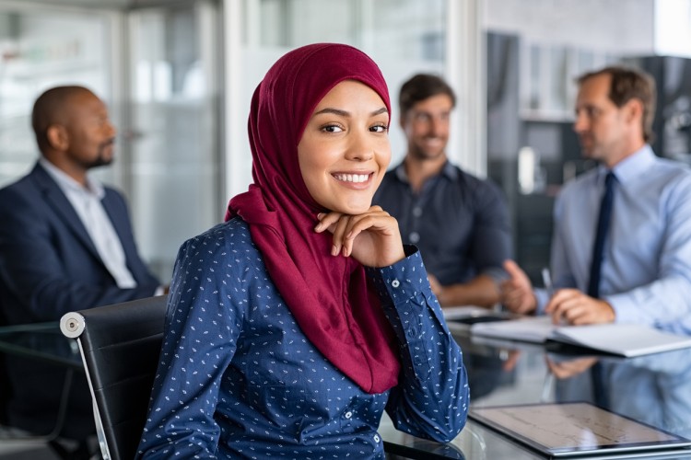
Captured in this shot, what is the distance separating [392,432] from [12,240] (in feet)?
5.37

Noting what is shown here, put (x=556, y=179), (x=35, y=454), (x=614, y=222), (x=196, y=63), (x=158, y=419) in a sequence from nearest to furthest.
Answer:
(x=158, y=419) → (x=35, y=454) → (x=614, y=222) → (x=196, y=63) → (x=556, y=179)

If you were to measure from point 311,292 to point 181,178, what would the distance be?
3861mm

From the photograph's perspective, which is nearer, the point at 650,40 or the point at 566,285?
the point at 566,285

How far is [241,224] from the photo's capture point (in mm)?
1203

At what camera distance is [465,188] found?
3.40 metres

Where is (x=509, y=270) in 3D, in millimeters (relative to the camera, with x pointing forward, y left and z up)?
(2346, -462, -113)

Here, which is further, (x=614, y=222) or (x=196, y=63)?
(x=196, y=63)

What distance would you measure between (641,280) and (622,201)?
0.86 feet

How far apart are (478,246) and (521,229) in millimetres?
3030

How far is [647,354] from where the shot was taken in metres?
1.96

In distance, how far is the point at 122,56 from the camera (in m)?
5.31

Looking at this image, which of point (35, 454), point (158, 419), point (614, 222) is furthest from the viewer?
point (614, 222)

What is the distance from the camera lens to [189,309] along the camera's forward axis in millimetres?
1107

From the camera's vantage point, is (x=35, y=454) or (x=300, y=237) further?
(x=35, y=454)

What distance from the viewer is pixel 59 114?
289 centimetres

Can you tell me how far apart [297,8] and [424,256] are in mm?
1757

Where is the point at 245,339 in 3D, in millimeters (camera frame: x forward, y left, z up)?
(1188, 142, -157)

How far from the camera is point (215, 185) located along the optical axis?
15.2 ft

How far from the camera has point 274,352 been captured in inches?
46.2

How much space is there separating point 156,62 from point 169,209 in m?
0.91

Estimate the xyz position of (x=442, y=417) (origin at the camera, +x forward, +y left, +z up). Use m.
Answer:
(1.29, -0.15, -0.29)

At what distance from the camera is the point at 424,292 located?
1.25 m
